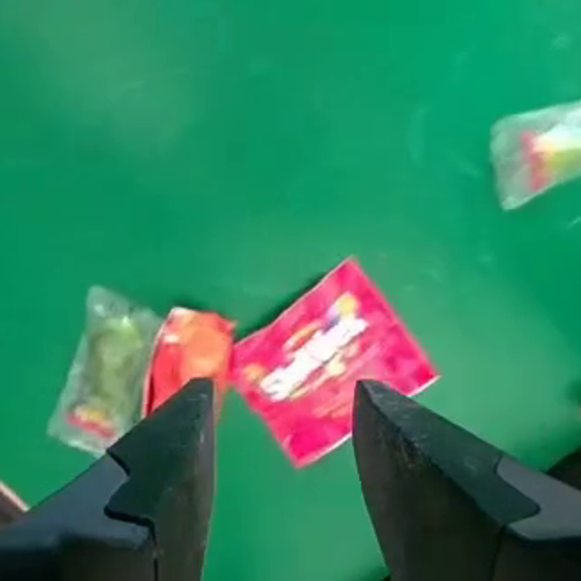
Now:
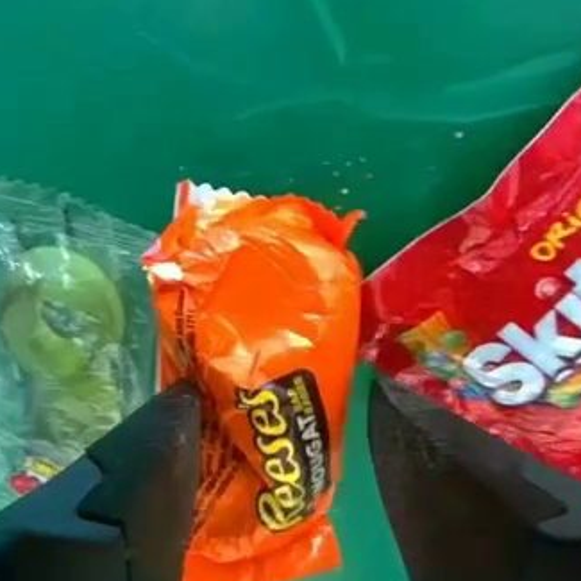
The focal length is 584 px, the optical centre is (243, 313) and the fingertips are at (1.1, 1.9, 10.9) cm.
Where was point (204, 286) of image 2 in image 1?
[183, 345]
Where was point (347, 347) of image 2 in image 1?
[225, 369]
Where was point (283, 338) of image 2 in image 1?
[205, 364]
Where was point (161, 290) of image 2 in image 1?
[167, 345]
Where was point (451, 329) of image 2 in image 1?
[260, 368]
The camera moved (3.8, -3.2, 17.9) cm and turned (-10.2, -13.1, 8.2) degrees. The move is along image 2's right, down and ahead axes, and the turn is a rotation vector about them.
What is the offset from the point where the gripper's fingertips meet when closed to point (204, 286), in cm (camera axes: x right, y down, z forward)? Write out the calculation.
Match in image 1: (183, 345)
Lens distortion: small
With the camera's turn undone = (183, 345) rotated by (10.2, 13.1, -8.2) degrees = (315, 239)
Parallax in x = 315 − 204 = 111 px
Pixels from centre = 315 − 243 = 72 px
Depth = (focal length × move right − pixels from centre × move ahead) / parallax = (584 × 3.8 − 72 × 17.9) / 111 = (2219.2 − 1288.8) / 111 = 930.4 / 111 = 8.4 cm
Right of the camera = (x − centre x) × depth / focal length = (204 − 243) × 8.4 / 584 = -0.6 cm
Down from the camera = (y − centre y) × depth / focal length = (286 − 313) × 8.4 / 584 = -0.4 cm
Offset = (right, down, depth) − fingertips = (-0.6, -0.4, 8.4) − (1.1, 1.9, 10.9) = (-1.7, -2.3, -2.5) cm
Is that point where the fingertips would close? no
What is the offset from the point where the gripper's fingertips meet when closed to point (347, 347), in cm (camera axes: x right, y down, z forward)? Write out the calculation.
Match in image 1: (225, 369)
Lens distortion: small
With the camera's turn undone = (225, 369) rotated by (10.2, 13.1, -8.2) degrees = (361, 257)
Parallax in y = 257 − 347 = -90 px
Pixels from centre = 257 − 313 = -56 px
Depth = (focal length × move down − pixels from centre × move ahead) / parallax = (584 × (-3.2) − (-56) × 17.9) / (-90) = (-1868.8 − (-1002.4)) / (-90) = -866.4 / (-90) = 9.6 cm
Right of the camera = (x − centre x) × depth / focal length = (347 − 243) × 9.6 / 584 = 1.7 cm
Down from the camera = (y − centre y) × depth / focal length = (347 − 313) × 9.6 / 584 = 0.6 cm
Offset = (right, down, depth) − fingertips = (1.7, 0.6, 9.6) − (1.1, 1.9, 10.9) = (0.6, -1.3, -1.3) cm
Is that point where the fingertips would close? maybe
